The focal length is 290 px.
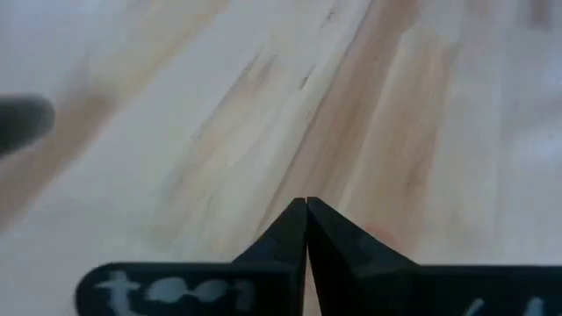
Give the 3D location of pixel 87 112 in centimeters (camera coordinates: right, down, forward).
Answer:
(-10.6, -2.6, 15.3)

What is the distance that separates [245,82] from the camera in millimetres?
180

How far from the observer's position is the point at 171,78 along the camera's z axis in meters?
0.17

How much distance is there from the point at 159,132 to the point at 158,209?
0.04m

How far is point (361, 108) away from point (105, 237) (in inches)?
6.25

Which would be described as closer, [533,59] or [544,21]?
[533,59]

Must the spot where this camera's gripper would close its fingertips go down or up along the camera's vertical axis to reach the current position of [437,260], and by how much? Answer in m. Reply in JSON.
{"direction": "down", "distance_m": 0.032}

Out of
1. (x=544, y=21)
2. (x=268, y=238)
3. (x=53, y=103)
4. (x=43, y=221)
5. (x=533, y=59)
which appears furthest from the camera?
(x=544, y=21)

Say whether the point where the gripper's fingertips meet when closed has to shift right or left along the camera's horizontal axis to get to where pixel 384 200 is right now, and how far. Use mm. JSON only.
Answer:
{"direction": "right", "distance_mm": 46}

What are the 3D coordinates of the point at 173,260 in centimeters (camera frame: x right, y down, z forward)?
(-4.9, 4.5, 12.7)

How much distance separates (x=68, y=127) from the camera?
14.8cm

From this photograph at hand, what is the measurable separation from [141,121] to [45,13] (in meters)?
0.11

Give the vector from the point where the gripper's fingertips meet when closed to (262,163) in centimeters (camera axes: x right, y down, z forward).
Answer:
(-2.1, -1.8, 4.6)

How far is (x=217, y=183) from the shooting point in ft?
0.48

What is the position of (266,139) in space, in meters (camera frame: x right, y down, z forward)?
(-0.009, -0.013, 0.163)

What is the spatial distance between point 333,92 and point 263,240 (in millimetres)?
139

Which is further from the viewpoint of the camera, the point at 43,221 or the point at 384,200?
the point at 384,200

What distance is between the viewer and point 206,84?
0.17 m

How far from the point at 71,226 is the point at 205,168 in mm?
64

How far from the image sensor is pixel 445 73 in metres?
0.21

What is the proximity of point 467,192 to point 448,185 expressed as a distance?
0.041 ft

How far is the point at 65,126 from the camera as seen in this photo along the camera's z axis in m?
0.15

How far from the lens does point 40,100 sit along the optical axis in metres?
0.15

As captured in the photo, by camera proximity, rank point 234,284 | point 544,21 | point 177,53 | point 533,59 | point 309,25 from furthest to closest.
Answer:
point 544,21 → point 533,59 → point 309,25 → point 177,53 → point 234,284

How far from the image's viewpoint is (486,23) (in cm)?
25.4

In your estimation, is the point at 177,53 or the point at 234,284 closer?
the point at 234,284

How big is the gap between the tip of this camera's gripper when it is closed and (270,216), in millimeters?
39
